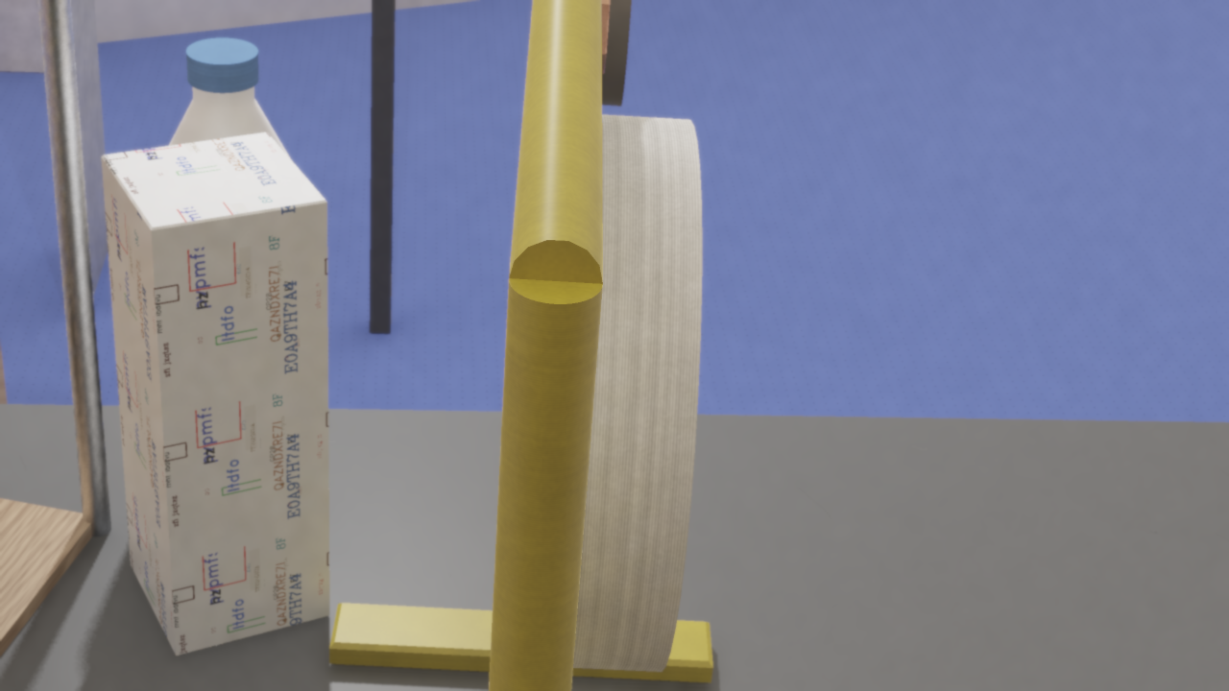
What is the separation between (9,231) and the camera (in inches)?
122.01

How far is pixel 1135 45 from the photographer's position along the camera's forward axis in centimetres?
423.5

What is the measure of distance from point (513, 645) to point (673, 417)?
0.147 feet

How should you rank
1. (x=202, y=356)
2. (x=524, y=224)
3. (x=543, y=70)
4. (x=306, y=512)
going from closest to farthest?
(x=524, y=224)
(x=543, y=70)
(x=202, y=356)
(x=306, y=512)

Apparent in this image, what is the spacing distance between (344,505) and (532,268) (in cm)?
64.1

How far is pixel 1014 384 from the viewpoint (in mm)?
2905

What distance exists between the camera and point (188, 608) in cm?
77.8

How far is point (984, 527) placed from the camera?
0.911 metres

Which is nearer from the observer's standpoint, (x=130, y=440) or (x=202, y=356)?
(x=202, y=356)

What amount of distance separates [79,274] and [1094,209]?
2912mm

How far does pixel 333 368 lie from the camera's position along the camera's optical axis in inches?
110.40

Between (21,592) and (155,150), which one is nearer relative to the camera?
(155,150)

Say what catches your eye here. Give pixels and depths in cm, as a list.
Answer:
- box (222,384): 73.3 cm

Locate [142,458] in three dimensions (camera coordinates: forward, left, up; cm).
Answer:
(77.3, 19.3, -4.6)

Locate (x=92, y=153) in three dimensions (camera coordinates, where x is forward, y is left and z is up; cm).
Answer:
(289.6, 80.0, 29.5)

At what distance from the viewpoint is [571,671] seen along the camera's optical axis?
299mm

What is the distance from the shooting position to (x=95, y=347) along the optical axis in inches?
31.85

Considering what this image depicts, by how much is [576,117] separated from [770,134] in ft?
11.141
